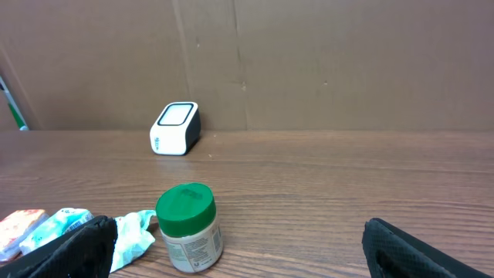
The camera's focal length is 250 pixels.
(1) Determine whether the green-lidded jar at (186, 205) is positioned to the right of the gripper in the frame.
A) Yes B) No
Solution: B
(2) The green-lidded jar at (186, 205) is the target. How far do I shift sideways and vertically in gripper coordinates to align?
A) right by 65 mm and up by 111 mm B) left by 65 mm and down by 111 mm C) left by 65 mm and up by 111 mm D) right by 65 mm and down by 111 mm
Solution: B
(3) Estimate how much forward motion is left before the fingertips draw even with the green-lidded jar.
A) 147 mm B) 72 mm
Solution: A
